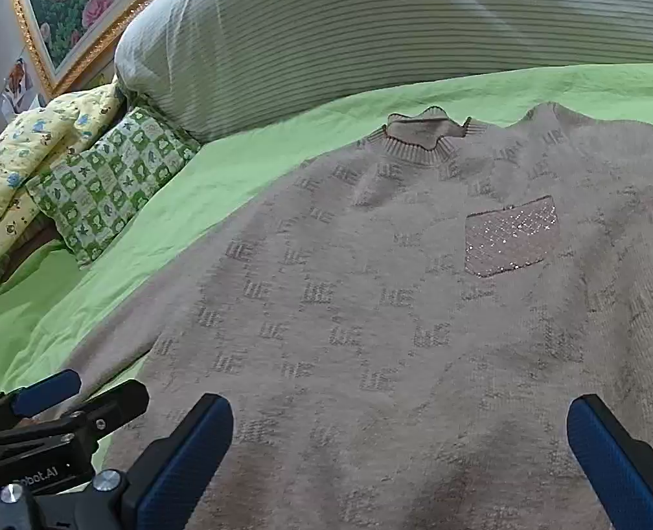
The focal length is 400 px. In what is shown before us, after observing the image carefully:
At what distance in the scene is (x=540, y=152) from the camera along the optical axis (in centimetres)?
34.1

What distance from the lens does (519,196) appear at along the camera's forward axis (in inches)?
12.53

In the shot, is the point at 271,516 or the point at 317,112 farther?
the point at 317,112

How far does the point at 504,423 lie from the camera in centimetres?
15.5

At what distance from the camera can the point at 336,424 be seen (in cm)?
19.4

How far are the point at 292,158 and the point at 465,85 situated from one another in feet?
0.845

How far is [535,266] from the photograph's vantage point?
250mm

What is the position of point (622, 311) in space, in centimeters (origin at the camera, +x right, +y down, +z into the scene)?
(15.3, 2.3, 16.6)

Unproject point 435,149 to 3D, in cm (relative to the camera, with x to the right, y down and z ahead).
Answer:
(11.7, -13.0, 42.2)

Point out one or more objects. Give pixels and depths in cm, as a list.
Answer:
- sparkly chest pocket (510, 234): 28.9 cm

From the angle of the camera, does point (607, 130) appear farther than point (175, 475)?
Yes

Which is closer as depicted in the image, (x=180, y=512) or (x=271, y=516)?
(x=180, y=512)

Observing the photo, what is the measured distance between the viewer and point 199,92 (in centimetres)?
65.1

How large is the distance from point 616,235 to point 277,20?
51.9 cm

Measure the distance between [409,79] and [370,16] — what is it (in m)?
0.107

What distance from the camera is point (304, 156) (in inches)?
21.37

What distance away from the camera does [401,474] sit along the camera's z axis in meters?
0.153
